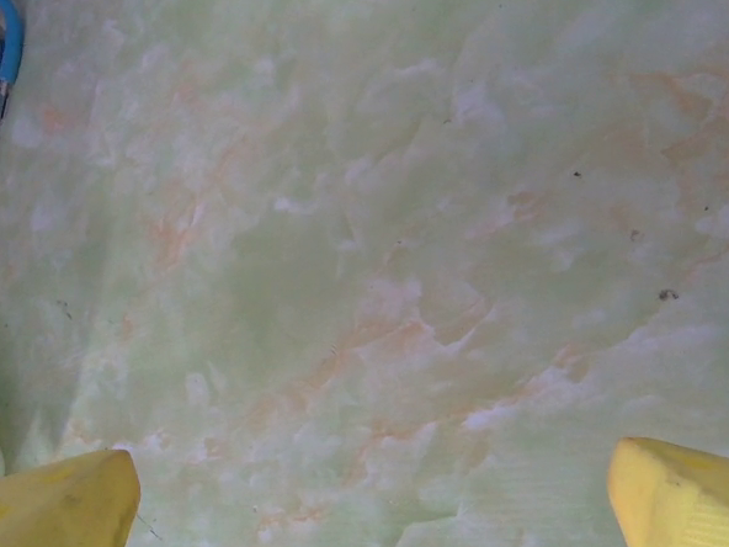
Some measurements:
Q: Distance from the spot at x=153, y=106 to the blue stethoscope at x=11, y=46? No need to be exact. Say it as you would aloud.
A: one hundred forty-eight millimetres
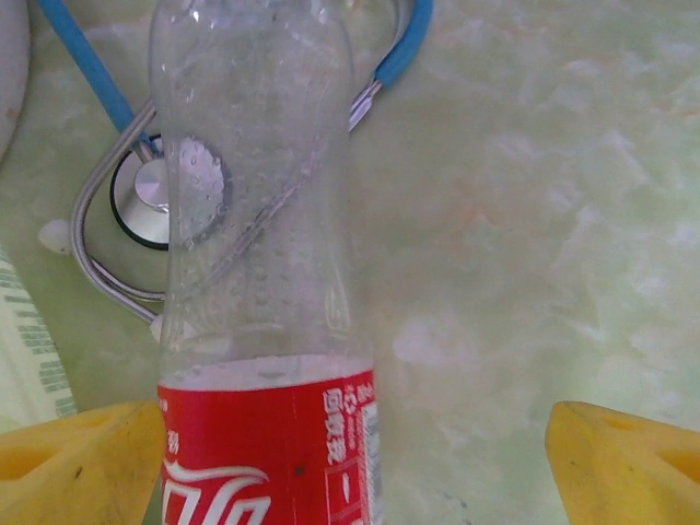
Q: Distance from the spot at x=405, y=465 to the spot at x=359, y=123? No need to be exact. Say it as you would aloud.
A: one hundred thirty-three millimetres
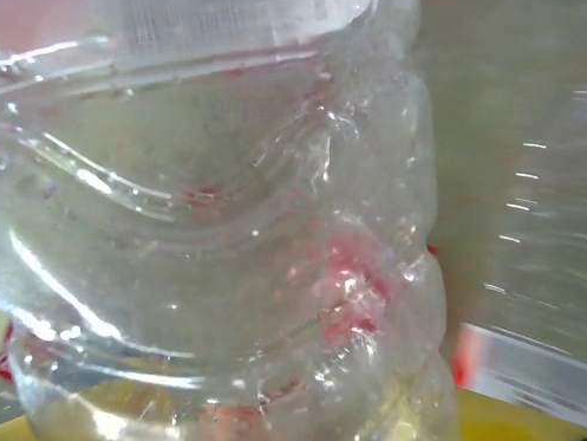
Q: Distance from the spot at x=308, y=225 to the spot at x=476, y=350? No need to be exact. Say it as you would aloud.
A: one hundred fourteen millimetres
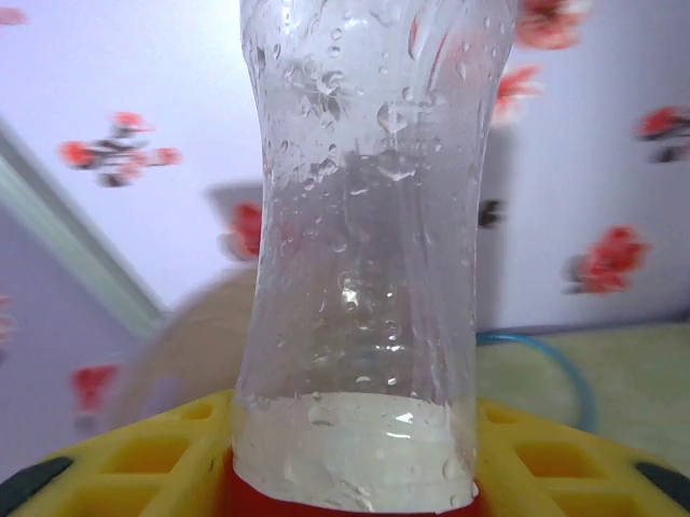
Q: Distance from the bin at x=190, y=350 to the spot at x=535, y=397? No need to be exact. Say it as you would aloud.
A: four hundred twenty-one millimetres
